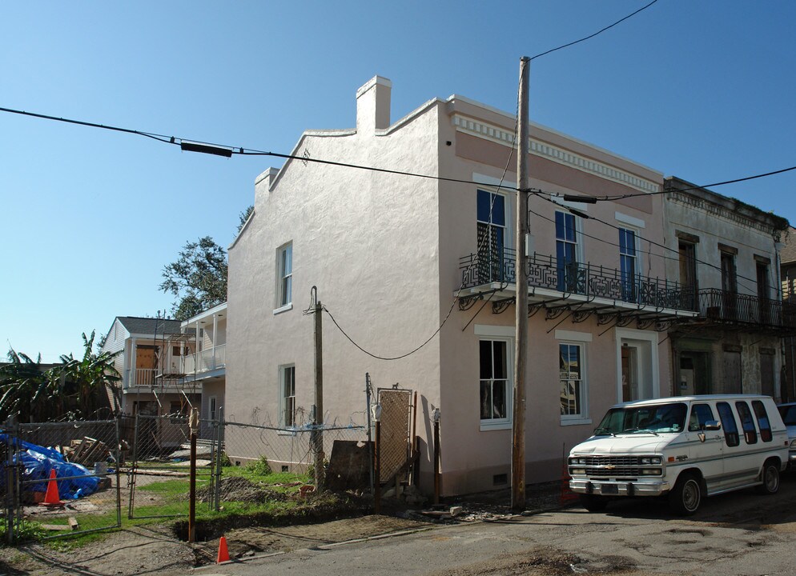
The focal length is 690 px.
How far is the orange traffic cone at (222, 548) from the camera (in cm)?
876.6
